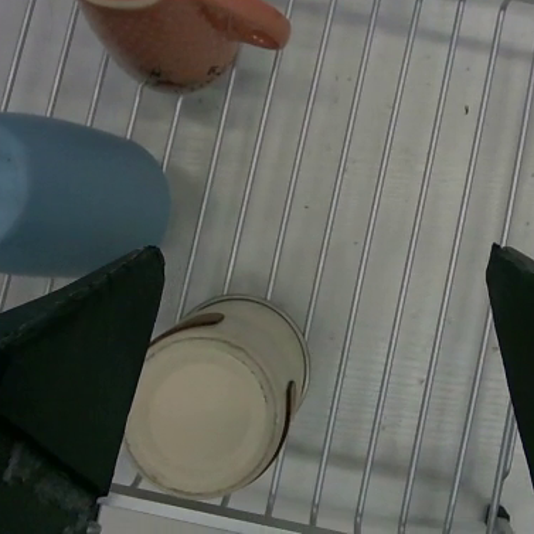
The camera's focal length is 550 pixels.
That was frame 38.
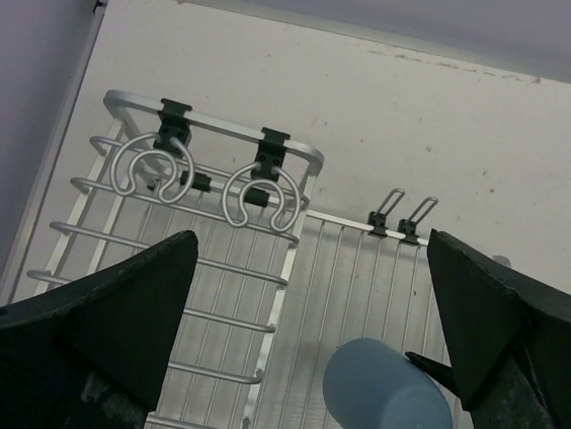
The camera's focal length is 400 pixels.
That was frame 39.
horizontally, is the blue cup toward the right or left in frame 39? right
